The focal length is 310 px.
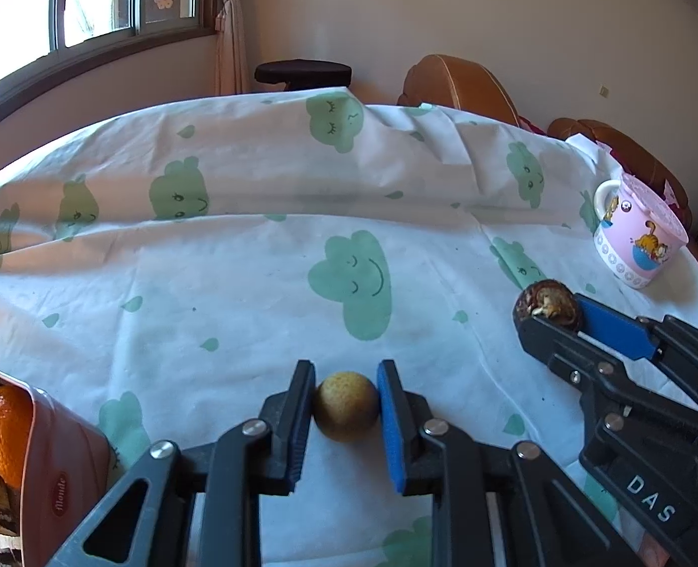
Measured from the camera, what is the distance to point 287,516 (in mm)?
87

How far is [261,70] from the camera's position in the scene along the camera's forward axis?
1437 mm

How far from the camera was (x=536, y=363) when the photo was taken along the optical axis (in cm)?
13.9

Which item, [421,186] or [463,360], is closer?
[463,360]

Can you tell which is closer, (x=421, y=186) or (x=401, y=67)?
(x=421, y=186)

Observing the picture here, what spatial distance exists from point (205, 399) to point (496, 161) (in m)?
0.268

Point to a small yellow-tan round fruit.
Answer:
(347, 411)

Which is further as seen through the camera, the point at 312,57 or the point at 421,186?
the point at 312,57

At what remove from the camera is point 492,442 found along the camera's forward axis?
0.113 metres

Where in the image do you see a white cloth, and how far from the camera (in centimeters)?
(234, 270), 15.8 centimeters

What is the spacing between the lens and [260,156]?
0.188m

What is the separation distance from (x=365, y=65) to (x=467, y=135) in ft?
6.969

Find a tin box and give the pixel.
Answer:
[61, 476]

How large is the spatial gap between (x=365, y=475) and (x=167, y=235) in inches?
6.79

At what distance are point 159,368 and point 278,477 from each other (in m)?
0.087

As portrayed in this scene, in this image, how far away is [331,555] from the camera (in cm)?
7.7

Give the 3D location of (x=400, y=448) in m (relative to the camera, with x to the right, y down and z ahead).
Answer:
(0.014, 0.043, 0.072)

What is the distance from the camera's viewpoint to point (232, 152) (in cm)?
18.4

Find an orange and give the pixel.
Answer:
[3,431]

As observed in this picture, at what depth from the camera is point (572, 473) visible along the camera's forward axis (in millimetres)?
99

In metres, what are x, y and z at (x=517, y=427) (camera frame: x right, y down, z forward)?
(0.080, 0.068, 0.118)
